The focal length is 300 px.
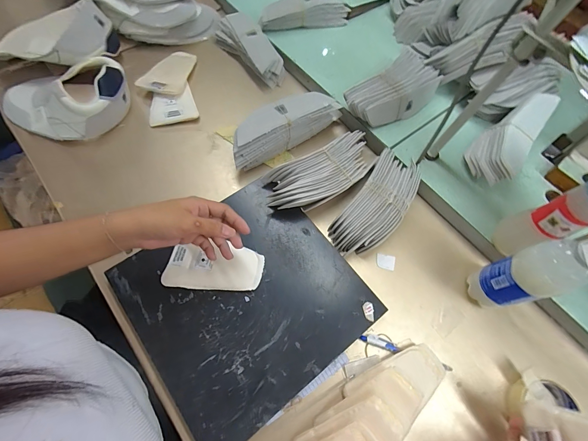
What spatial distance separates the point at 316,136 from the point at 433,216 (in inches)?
10.65

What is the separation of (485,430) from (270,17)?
0.85 m

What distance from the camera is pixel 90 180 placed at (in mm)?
525

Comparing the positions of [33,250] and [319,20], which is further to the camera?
[319,20]

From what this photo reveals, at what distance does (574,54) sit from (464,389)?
0.43m

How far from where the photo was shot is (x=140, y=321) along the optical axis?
0.42 meters

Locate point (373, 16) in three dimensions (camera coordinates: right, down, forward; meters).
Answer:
(0.191, -0.493, 0.713)

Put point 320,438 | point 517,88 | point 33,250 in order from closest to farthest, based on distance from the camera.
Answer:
1. point 33,250
2. point 320,438
3. point 517,88

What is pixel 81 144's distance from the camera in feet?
1.79

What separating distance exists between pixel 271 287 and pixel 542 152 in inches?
23.34

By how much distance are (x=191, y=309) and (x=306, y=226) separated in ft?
0.71

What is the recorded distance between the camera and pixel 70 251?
0.33m

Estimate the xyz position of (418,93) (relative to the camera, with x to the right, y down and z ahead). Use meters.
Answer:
(0.232, -0.237, 0.551)

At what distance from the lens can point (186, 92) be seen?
0.60 metres

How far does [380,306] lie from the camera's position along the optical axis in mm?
446

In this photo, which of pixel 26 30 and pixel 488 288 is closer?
pixel 488 288

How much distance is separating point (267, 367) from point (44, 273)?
290mm

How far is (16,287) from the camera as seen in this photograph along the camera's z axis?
12.88 inches

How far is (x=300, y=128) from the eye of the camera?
52.7 centimetres

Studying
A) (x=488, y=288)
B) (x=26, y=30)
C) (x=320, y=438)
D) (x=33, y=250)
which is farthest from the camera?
(x=26, y=30)

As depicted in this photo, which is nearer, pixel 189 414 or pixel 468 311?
pixel 189 414

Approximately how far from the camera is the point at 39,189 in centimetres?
96.3

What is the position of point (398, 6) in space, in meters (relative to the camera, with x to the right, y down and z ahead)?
(0.244, -0.499, 0.690)
